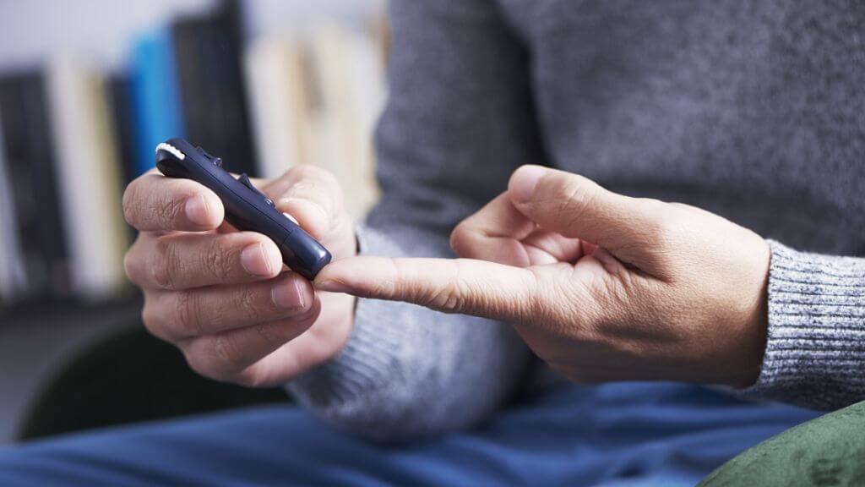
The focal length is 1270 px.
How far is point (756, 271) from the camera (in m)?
0.537
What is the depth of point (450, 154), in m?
0.801
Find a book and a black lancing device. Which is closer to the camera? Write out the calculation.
Book: pixel (86, 177), depth ≈ 121.2 cm
Black lancing device: pixel (243, 204), depth ≈ 51.5 cm
Comparison: 51.5 < 121.2
Closer to the camera: black lancing device
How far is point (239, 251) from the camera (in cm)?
51.0
